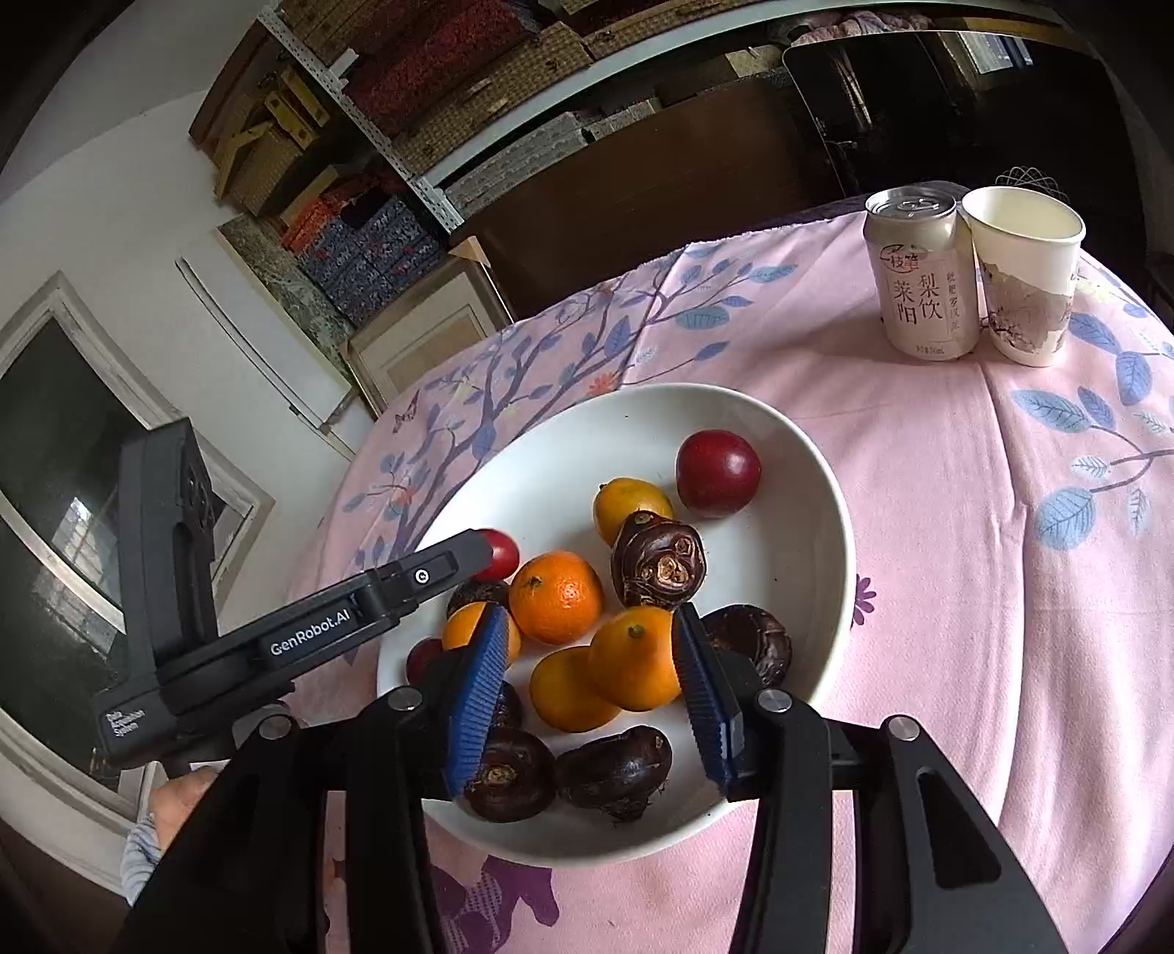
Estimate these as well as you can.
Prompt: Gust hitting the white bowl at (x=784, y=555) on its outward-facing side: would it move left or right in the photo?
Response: left

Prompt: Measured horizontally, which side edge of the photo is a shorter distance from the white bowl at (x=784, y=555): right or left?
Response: right

